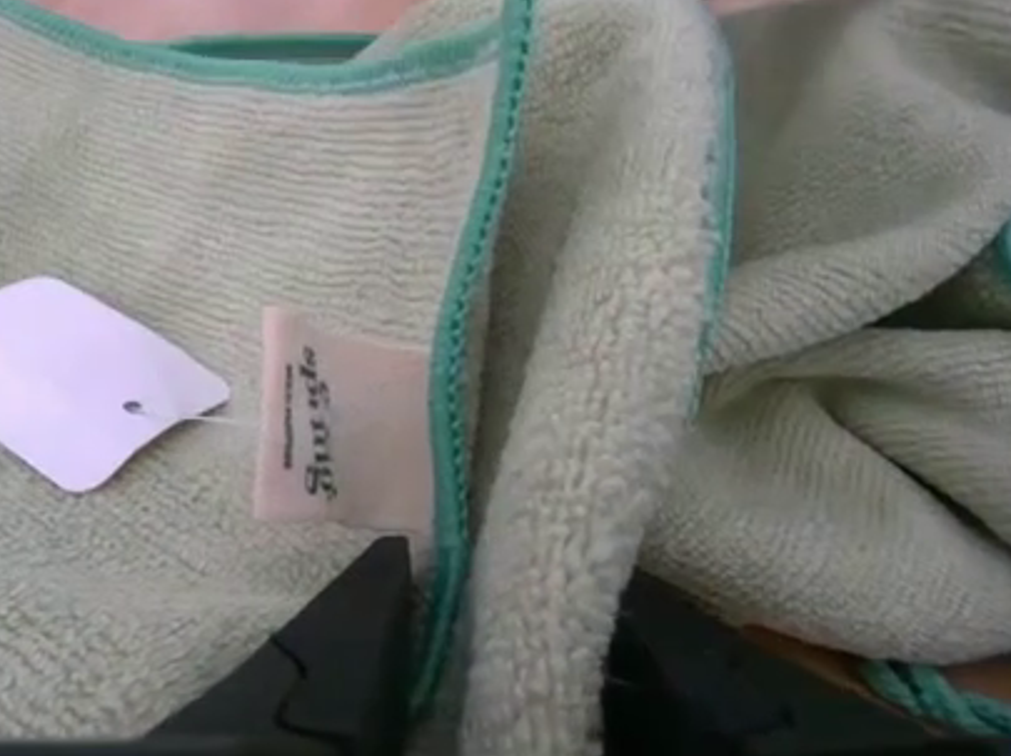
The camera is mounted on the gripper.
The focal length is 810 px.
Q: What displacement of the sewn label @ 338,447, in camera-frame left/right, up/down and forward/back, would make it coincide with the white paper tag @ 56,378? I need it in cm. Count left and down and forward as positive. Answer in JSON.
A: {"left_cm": 4.8, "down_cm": -1.2, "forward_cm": 1.2}
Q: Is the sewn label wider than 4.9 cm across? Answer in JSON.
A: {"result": false}
